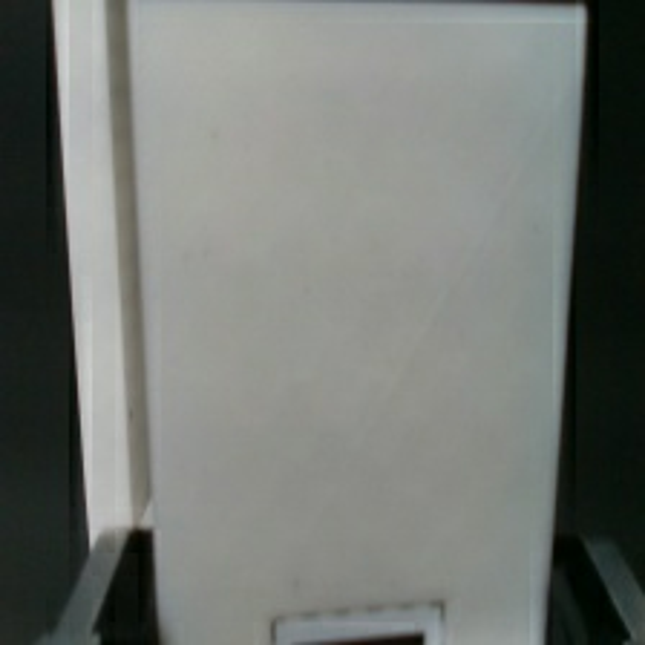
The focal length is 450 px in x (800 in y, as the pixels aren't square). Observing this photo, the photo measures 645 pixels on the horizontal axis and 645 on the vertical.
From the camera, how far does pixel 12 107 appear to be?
189 millimetres
